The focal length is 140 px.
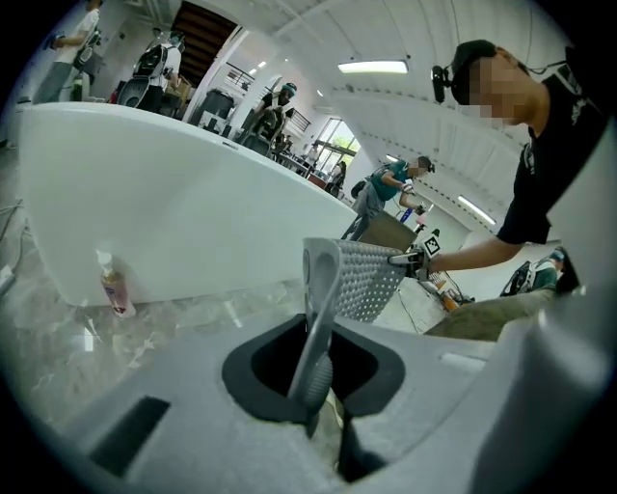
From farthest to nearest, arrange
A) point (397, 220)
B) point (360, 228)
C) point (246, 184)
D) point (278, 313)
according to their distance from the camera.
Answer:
point (360, 228) > point (397, 220) > point (278, 313) > point (246, 184)

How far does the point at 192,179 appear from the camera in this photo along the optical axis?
274 mm

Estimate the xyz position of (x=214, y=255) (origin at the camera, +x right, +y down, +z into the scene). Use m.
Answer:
(-0.336, 0.028, 0.460)

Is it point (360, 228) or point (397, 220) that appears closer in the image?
point (397, 220)

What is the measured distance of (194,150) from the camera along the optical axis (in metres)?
0.23

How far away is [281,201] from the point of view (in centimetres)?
49.8

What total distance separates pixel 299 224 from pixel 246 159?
367mm

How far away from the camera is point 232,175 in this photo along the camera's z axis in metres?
0.33

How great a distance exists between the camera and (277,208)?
0.51 m

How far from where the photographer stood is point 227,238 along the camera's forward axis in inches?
17.95

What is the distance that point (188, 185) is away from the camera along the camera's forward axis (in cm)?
27.5

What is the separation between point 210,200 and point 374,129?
5.20 meters

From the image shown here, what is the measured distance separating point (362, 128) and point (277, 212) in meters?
5.36

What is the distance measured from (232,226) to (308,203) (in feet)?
1.03

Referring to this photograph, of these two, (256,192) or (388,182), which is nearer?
(256,192)

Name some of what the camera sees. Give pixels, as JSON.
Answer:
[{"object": "small bottle", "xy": [115, 288]}]

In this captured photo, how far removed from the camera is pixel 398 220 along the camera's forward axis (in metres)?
1.39

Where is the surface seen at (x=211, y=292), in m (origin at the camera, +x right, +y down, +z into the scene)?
(-0.432, 0.201, 0.555)
